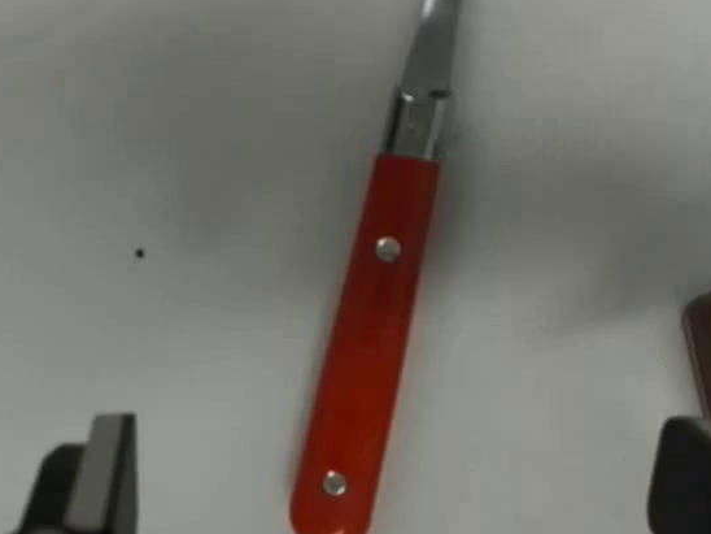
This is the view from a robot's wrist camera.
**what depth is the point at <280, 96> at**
Depth: 21.8 centimetres.

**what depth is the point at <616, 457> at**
Depth: 21.3 centimetres.

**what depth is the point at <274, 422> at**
Depth: 21.7 centimetres.

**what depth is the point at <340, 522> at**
Depth: 21.0 centimetres.

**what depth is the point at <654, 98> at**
Depth: 21.4 centimetres.

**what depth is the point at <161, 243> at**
Depth: 21.9 centimetres.

